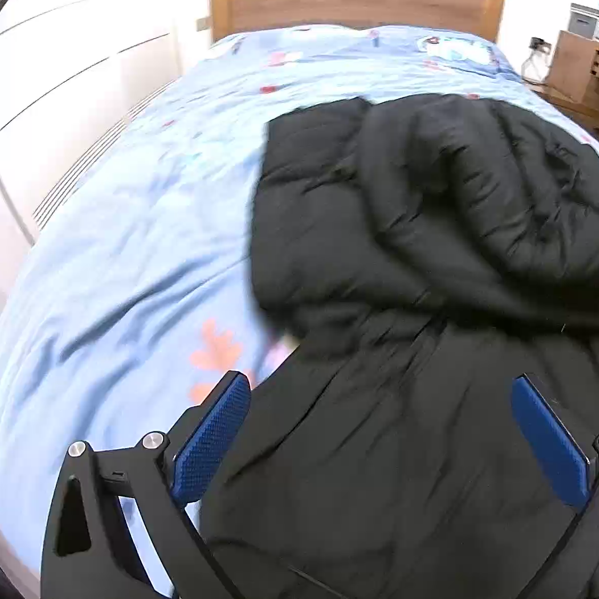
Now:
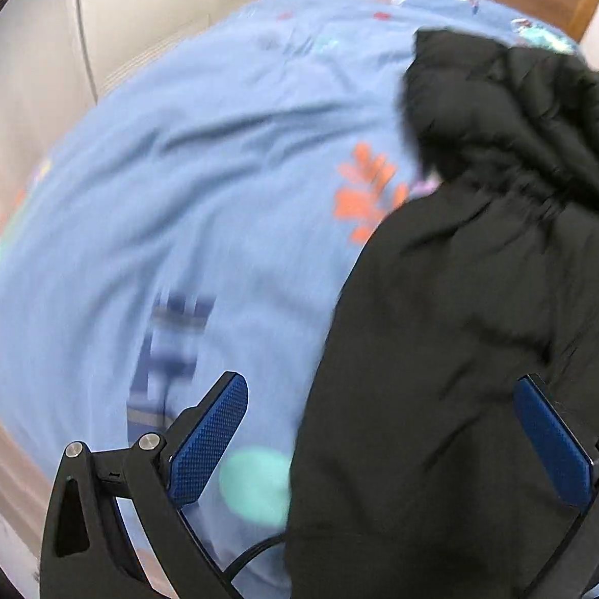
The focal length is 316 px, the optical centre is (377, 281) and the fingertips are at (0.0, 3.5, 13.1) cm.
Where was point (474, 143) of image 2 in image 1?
[306, 303]
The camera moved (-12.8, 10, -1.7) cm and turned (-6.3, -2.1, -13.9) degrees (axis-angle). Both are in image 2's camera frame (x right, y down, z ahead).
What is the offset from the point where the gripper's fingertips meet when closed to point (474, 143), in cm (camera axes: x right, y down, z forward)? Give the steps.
Same point in image 1: (306, 303)
Lens distortion: significant, but it mostly cancels in the depth
Without the rotation = (306, 303) rotated by (6.3, 2.1, 13.9) degrees = (319, 252)
Disparity in x = 319 − 474 = -155 px
Pixels from centre = 319 − 377 = -58 px
Depth = (focal length × move right − pixels from centre × move ahead) / disparity = (316 × (-12.8) − (-58) × (-1.7)) / (-155) = (-4044.8 − 98.6) / (-155) = -4143.4 / (-155) = 26.7 cm
Right of the camera ≈ 9.1 cm
Down from the camera ≈ -13.0 cm
Offset = (right, down, depth) − fingertips = (9.1, -13.0, 26.7) − (0.0, 3.5, 13.1) = (9.1, -16.5, 13.6) cm
Between the fingers? no
